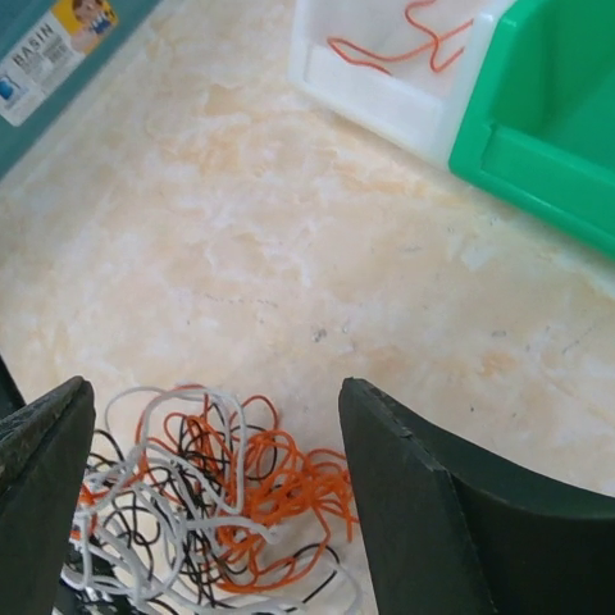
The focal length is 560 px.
[request] Gripper needs to go left or right to reach the white bin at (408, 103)?
A. right B. left
[reply] A
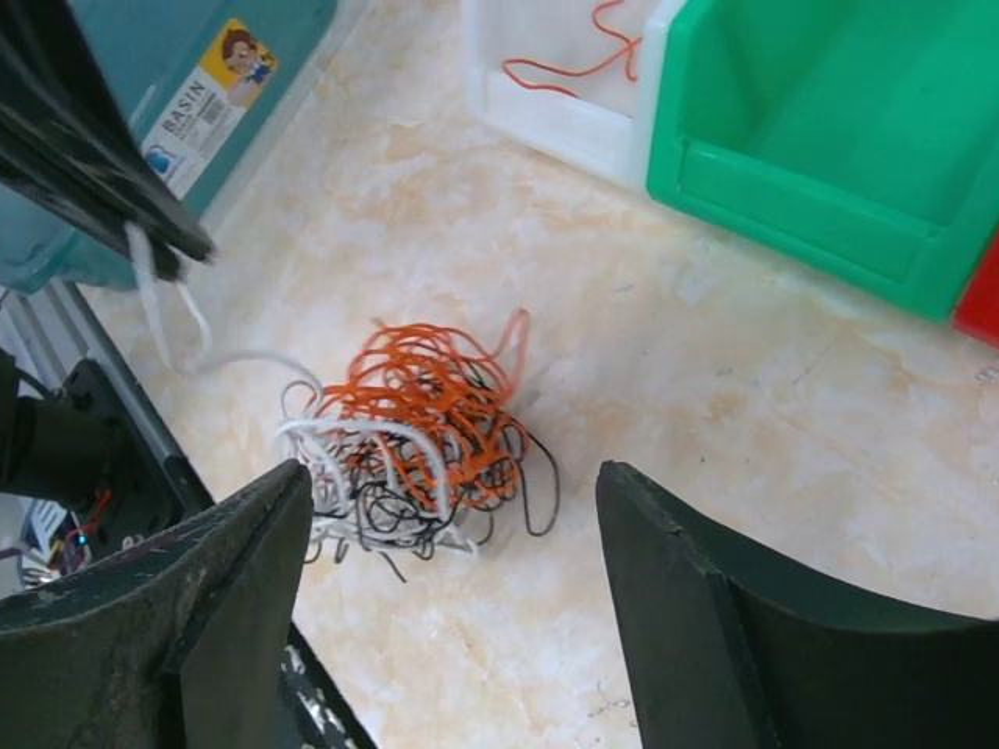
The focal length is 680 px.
[request] Gripper needs to go left or right to reach the white bin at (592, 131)?
A. right B. left
[reply] A
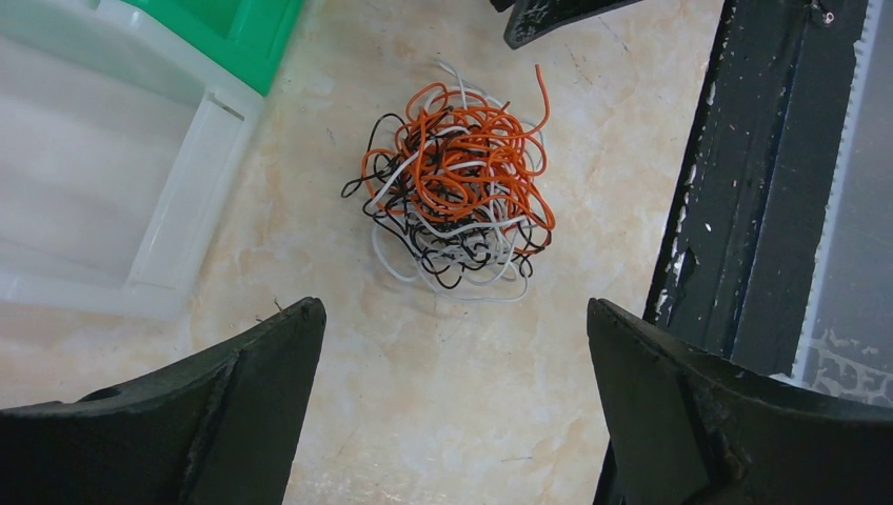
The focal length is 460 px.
[request] Gripper needs to go left or right to reach the white bin at (129, 116)?
A. right B. left
[reply] B
